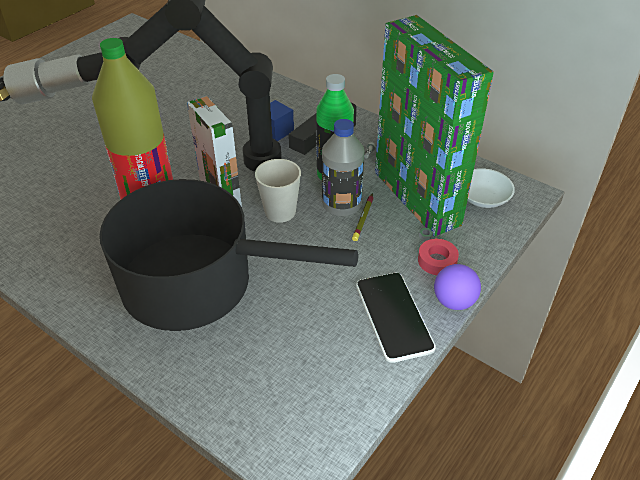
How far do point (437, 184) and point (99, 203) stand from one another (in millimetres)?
568

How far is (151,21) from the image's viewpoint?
3.319 feet

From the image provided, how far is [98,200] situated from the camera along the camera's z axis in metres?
1.14

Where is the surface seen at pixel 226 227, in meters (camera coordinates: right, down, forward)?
(-0.145, -0.019, 1.034)

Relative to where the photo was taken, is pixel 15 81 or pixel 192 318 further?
pixel 15 81

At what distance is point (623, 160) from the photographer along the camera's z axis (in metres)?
2.59

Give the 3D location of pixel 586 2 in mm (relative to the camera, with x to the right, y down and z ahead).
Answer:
(466, -415, 1161)

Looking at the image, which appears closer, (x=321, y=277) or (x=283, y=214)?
(x=321, y=277)

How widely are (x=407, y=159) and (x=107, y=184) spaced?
525 millimetres

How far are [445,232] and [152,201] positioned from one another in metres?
0.47

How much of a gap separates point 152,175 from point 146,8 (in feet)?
9.25

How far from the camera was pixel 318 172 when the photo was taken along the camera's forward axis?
1.17 m

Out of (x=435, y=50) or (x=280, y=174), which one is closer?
(x=435, y=50)

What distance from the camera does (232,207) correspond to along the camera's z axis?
0.98 metres

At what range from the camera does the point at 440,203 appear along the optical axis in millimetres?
1022

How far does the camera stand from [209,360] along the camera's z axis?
2.970ft

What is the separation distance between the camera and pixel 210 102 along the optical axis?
1.04 metres
